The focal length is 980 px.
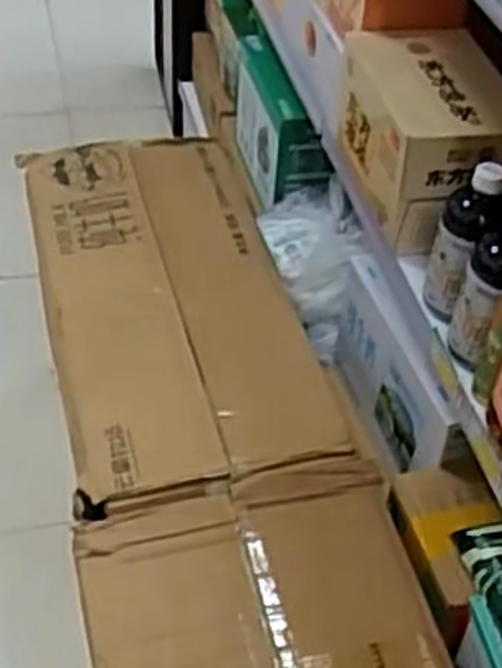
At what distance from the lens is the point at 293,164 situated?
1596 millimetres

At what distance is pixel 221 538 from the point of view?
1.000 meters

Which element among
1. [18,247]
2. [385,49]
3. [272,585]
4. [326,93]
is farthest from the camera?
[18,247]

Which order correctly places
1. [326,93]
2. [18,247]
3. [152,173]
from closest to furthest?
[326,93], [152,173], [18,247]

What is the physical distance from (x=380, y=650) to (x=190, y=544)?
22.0cm

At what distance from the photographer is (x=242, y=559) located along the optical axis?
0.982 meters

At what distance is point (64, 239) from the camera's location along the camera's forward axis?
1364 mm

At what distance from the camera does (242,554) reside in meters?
0.985

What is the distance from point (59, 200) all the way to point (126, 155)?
131 millimetres

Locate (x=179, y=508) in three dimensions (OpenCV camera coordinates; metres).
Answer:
(-0.075, 0.184, 1.029)

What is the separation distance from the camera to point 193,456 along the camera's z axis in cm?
107.2

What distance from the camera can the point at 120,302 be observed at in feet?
4.172

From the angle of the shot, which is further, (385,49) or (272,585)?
(385,49)

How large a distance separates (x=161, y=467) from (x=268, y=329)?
26.9cm

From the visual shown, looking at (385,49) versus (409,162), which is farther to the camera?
(385,49)

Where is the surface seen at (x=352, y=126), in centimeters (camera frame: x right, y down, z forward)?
(12.5, -25.4, 120.0)

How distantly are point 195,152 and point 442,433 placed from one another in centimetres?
65.9

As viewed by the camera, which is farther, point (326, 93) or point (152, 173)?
point (152, 173)

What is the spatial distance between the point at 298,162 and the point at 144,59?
1.306 metres

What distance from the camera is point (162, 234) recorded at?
4.479 feet

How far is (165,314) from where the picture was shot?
1.246m

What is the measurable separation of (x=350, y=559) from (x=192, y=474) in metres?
0.196

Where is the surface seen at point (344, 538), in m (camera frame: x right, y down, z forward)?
(0.097, 0.213, 1.008)
